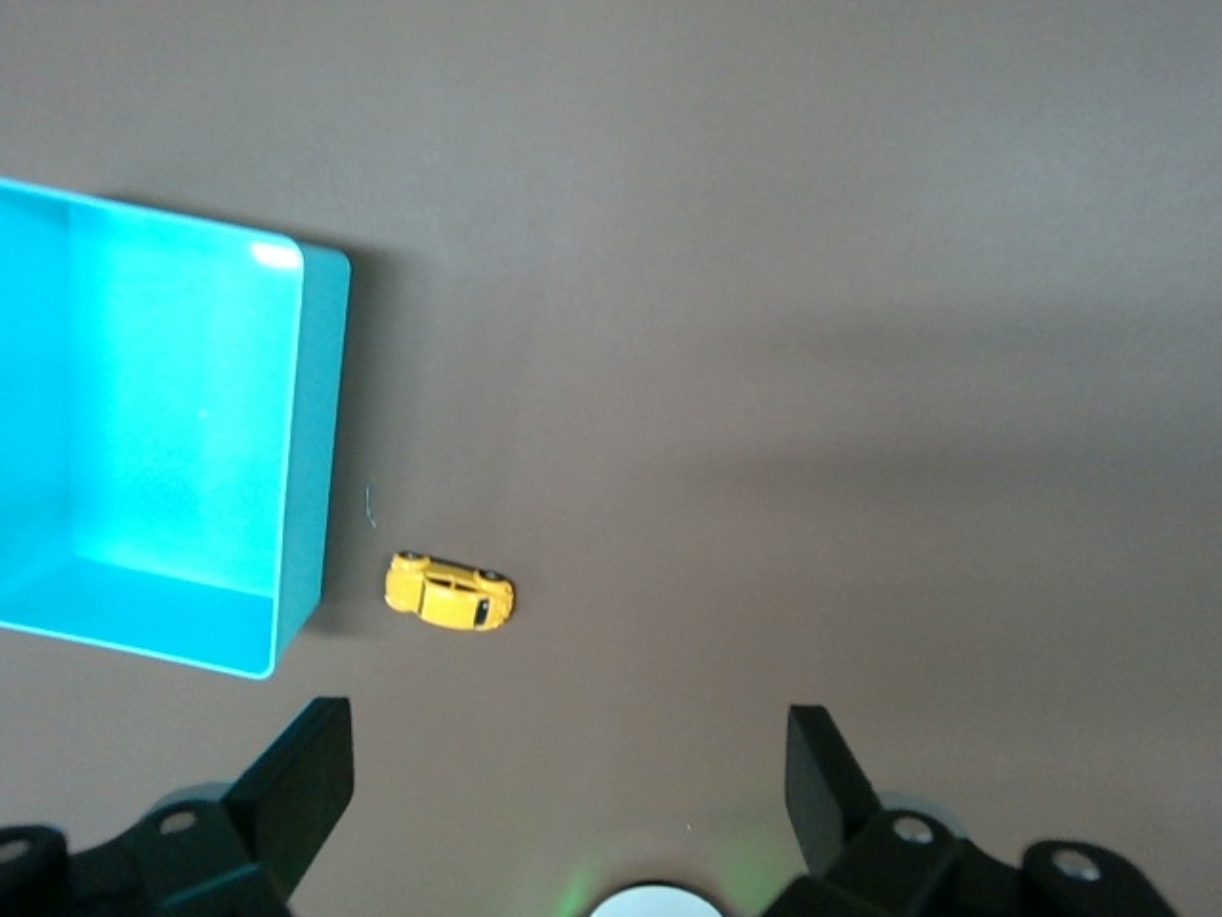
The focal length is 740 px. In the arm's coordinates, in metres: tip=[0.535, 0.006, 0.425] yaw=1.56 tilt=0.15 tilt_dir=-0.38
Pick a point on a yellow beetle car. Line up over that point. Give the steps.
Yellow beetle car: pixel (455, 597)
Where the gripper would land: (633, 420)
Error right in the picture ≈ -0.145 m
Error up in the picture ≈ -0.137 m
Picture right, in the arm's axes = (cos(yaw), sin(yaw)) = (cos(1.56), sin(1.56)) = (0.011, 1.000)
Picture up, in the arm's axes = (-sin(yaw), cos(yaw)) = (-1.000, 0.011)
Move = error right × picture right + error up × picture up = -0.145 × (0.011, 1.000) + (-0.137) × (-1.000, 0.011) = (0.135, -0.147) m
Goal = tip + move = (0.535, 0.006) + (0.135, -0.147) = (0.670, -0.141) m
Length of the move = √(0.135² + (-0.147)²) = 0.200 m
Lined up already (within 0.02 m)? 0.200 ≥ 0.02, so no
